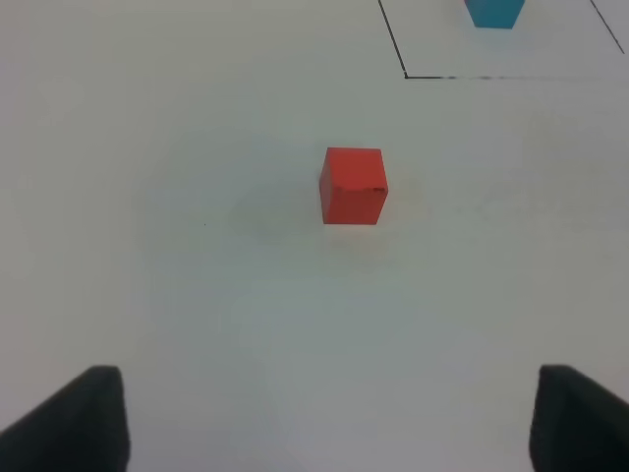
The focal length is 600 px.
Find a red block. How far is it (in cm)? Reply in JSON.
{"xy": [352, 182], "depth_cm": 40.9}
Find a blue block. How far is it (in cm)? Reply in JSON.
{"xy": [484, 17], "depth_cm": 60.7}
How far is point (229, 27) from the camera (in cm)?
55.9
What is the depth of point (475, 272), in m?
0.429
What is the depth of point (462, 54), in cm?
57.5
